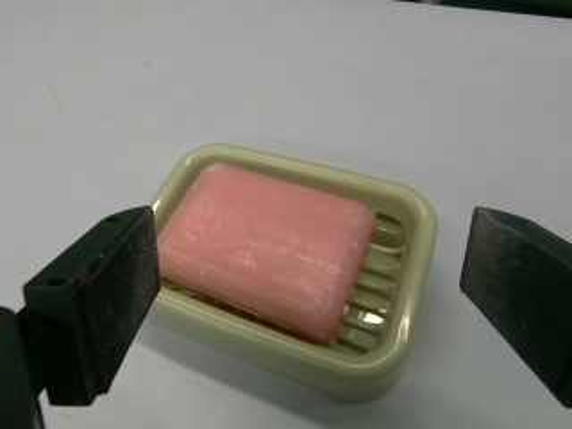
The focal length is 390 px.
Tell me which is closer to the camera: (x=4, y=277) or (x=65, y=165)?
(x=4, y=277)

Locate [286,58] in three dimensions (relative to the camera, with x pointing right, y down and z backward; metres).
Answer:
(0.001, -0.113, -0.280)

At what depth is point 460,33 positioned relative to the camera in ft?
0.91

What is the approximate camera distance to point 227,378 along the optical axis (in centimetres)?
16.1

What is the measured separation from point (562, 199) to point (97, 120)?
0.920ft

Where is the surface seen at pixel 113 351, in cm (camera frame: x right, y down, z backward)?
(-3.3, 2.6, -7.3)

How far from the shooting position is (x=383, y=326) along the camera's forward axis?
0.14 m

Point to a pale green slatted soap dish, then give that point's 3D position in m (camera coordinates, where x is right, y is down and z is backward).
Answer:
(410, 269), at (0.046, 0.020, -0.146)

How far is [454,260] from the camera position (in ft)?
0.59

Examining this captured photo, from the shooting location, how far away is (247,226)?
150 millimetres

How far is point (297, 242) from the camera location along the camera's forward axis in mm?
145

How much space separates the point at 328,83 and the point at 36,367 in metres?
0.24

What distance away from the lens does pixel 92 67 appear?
29.8 cm

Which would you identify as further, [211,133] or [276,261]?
[211,133]

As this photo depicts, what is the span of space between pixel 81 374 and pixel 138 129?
0.706 feet

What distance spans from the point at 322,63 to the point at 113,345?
0.25 metres

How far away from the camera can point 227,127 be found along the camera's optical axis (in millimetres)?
245

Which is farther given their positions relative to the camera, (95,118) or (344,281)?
(95,118)
